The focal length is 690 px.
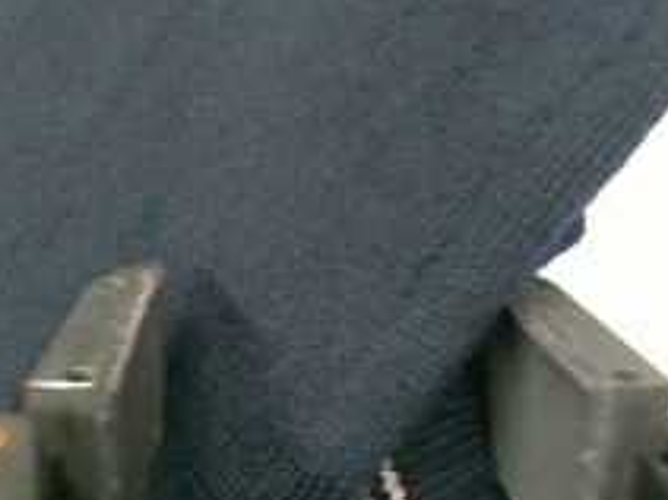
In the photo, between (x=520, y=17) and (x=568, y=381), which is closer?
(x=568, y=381)

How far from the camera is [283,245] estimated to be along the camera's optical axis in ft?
0.313

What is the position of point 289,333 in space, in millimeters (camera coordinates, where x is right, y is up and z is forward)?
(-6, -11, 89)

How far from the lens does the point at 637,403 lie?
68 mm

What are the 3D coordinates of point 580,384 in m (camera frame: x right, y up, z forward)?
(0.024, -0.013, 0.070)

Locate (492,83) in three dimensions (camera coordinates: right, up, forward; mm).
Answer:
(21, 22, 97)

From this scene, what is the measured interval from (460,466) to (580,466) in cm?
1.9

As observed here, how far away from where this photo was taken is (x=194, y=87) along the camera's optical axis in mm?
122

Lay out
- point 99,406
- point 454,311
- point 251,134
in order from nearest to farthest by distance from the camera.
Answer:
point 99,406 → point 454,311 → point 251,134

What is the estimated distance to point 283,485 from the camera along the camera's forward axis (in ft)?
0.266

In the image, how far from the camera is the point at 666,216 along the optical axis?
120mm

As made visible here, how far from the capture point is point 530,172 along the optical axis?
0.089 m

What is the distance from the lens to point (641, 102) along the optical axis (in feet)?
0.299

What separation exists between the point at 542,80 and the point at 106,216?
69mm

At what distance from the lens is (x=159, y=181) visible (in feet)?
0.363

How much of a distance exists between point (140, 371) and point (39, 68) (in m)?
0.093

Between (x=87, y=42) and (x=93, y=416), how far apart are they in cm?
10.2

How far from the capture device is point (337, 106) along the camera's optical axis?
10.3cm

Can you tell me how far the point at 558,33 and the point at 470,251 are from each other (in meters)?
0.034

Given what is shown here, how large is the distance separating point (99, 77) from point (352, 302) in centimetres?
7.8

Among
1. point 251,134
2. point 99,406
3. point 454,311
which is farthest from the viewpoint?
point 251,134

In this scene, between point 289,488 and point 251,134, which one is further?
point 251,134
